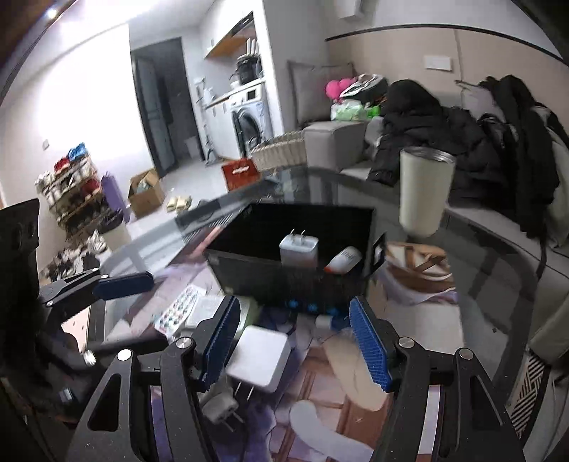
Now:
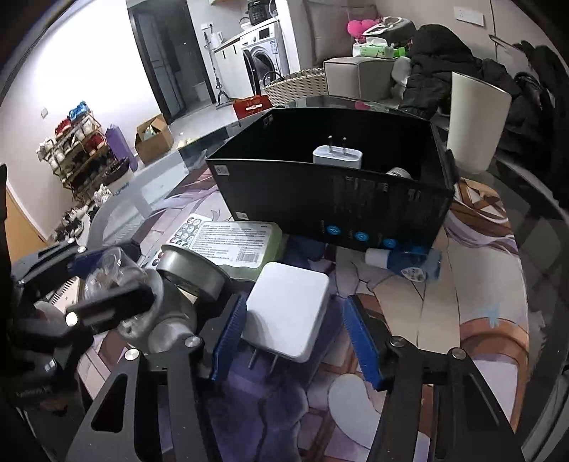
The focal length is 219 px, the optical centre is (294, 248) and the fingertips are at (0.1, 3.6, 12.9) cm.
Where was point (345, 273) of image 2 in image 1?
[302, 333]
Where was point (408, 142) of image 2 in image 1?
[356, 227]
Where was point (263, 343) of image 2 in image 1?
[243, 377]
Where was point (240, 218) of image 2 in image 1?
[228, 292]
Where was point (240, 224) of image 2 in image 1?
[228, 297]
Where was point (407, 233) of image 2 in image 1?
[343, 305]
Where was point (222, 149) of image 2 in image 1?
[213, 240]
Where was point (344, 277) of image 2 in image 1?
[301, 336]
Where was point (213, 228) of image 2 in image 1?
[207, 301]
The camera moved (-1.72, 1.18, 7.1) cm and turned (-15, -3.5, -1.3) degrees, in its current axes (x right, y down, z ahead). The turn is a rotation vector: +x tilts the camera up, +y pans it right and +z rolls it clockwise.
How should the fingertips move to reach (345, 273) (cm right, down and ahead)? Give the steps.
Match in image 1: (302, 333)
Lens distortion: small
Corrected for the turn = (302, 333) rotated by (15, 3.5, 1.3) degrees = (313, 272)
Shift in x = 313 − 345 = -32 px
Pixels from centre = 313 − 294 = 19 px
Depth = (focal length × move right − pixels from centre × move ahead) / shift = (219 × (-1.72) − 19 × 7.1) / (-32) = (-376.68 − 134.9) / (-32) = -511.58 / (-32) = 16.0 cm
Right of the camera = (x − centre x) × depth / focal length = (345 − 294) × 16.0 / 219 = 3.7 cm
Down from the camera = (y − centre y) × depth / focal length = (273 − 248) × 16.0 / 219 = 1.8 cm
Offset = (right, down, depth) − fingertips = (3.7, 1.8, 16.0) − (0.1, 3.6, 12.9) = (3.6, -1.8, 3.1) cm
Between the fingers? no
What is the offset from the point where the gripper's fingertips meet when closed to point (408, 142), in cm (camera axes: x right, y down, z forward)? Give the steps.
Match in image 1: (356, 227)
Lens distortion: too large to triangulate
Depth ≈ 17.6 cm
Right of the camera ≈ 11.3 cm
Down from the camera ≈ -10.5 cm
Offset = (right, down, depth) − fingertips = (11.3, -10.5, 17.6) − (0.1, 3.6, 12.9) = (11.2, -14.1, 4.7) cm
Between the fingers? no
